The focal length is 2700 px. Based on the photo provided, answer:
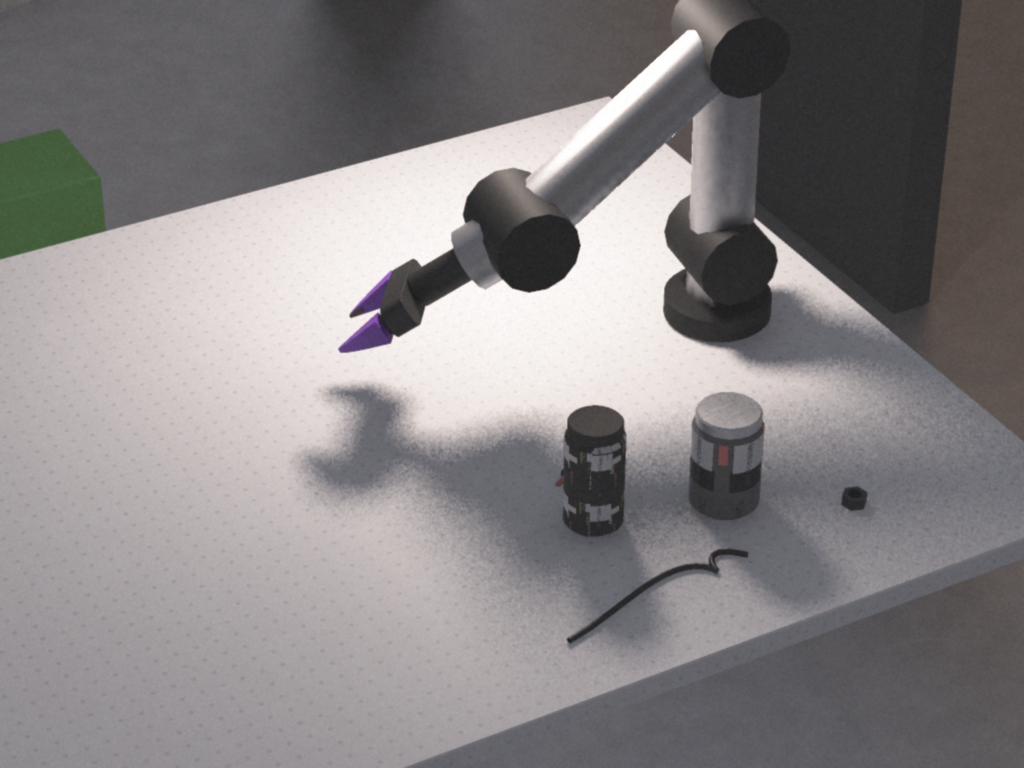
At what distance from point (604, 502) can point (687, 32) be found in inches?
22.11

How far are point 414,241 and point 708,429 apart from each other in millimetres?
674

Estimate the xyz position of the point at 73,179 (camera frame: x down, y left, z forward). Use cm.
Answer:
(-36.2, 77.7, 477.9)

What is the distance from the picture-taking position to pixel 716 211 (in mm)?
3176

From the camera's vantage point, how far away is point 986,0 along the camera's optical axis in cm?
603.0

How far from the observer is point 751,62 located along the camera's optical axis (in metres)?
3.048

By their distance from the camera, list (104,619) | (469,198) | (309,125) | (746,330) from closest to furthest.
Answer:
(104,619)
(469,198)
(746,330)
(309,125)

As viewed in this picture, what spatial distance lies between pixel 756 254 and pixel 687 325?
12.4cm

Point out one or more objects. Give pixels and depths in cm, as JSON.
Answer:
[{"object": "nut", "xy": [854, 498], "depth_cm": 297.5}]

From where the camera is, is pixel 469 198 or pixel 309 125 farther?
pixel 309 125

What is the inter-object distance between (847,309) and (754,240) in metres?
0.192

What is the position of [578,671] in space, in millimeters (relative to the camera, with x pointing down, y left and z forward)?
(294, -68, 2756)

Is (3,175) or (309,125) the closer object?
(3,175)

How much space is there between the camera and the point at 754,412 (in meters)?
2.917

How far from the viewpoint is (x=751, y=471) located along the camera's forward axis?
2.930 meters

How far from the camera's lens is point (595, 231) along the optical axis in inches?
136.24

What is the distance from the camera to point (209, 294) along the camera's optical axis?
3.335 m

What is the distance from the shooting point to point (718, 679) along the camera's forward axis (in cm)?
413.9
